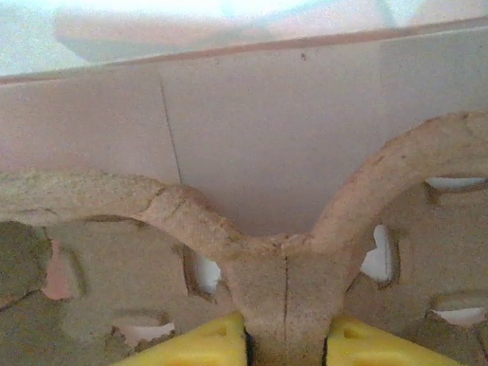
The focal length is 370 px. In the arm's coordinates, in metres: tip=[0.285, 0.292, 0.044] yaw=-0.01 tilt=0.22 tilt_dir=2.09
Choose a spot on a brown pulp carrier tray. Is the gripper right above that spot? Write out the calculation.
Brown pulp carrier tray: pixel (457, 155)
Spot straight below the gripper: (288, 333)
Gap right in the picture ≈ 0.034 m
Gap up in the picture ≈ 0.046 m
Picture right, in the arm's axes = (cos(yaw), sin(yaw)) = (cos(-0.01), sin(-0.01)) = (1.000, -0.010)
Picture up, in the arm's axes = (-sin(yaw), cos(yaw)) = (0.010, 1.000)
Move = gap right × picture right + gap up × picture up = 0.034 × (1.000, -0.010) + 0.046 × (0.010, 1.000) = (0.034, 0.046) m
Target = tip + move = (0.285, 0.292) + (0.034, 0.046) = (0.319, 0.338) m
Length of the move = √(0.034² + 0.046²) = 0.057 m
Lined up (within 0.02 m)? 0.057 ≥ 0.02, so no
